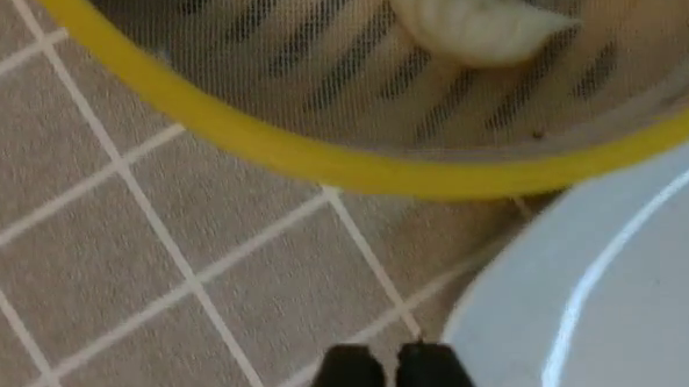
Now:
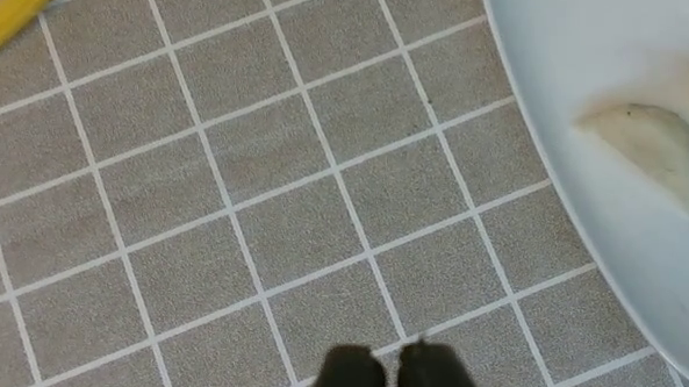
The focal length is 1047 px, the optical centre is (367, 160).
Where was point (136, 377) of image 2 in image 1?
out of view
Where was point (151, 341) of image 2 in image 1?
out of view
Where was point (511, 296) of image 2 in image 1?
out of view
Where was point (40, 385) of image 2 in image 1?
out of view
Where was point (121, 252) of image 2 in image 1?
out of view
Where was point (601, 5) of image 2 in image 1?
out of view
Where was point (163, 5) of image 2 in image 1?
out of view
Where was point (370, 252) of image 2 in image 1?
out of view
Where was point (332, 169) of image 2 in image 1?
out of view
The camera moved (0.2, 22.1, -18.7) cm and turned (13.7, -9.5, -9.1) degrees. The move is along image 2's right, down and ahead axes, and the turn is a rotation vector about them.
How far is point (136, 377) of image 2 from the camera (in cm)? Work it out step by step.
Match in image 1: out of view, so can't triangulate
Depth ≈ 42.0 cm
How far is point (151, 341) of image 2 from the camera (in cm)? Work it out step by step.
Match in image 1: out of view, so can't triangulate
Depth ≈ 42.4 cm
